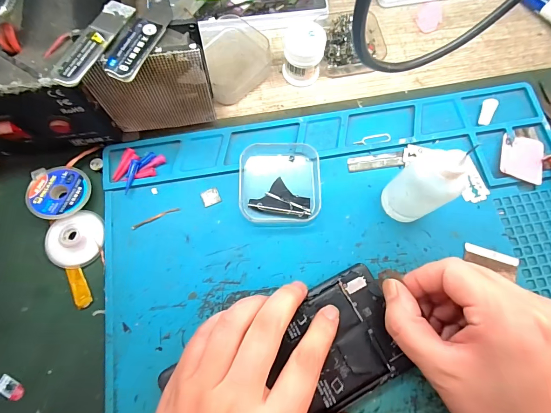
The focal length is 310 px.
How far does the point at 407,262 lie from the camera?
0.793ft

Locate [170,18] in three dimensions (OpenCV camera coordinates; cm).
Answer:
(-6.7, -12.0, 19.0)

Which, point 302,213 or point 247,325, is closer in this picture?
point 247,325

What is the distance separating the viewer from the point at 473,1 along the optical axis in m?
0.32

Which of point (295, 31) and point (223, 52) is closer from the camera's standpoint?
point (295, 31)

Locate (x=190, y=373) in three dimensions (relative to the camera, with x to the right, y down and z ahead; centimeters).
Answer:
(-4.9, 9.5, 17.8)

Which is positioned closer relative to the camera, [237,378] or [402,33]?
[237,378]

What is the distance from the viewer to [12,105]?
188mm

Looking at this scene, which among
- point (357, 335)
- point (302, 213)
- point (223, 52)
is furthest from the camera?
point (223, 52)

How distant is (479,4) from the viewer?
31.4cm

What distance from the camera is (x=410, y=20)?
31.0cm

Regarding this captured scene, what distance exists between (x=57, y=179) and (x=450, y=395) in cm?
30.5

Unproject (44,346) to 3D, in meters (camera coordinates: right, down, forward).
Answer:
(-0.168, 0.102, 0.223)

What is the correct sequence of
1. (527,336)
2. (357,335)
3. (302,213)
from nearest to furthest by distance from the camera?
1. (527,336)
2. (357,335)
3. (302,213)

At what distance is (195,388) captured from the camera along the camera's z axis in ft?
0.56

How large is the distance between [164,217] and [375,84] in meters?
0.23

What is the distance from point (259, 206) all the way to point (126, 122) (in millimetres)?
126

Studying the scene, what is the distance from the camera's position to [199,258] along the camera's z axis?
0.24 metres

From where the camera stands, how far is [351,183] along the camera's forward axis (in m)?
0.26

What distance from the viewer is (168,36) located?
0.19 meters

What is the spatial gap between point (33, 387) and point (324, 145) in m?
0.28

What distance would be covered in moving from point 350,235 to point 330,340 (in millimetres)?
81

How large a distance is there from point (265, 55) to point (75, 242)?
23.0 centimetres
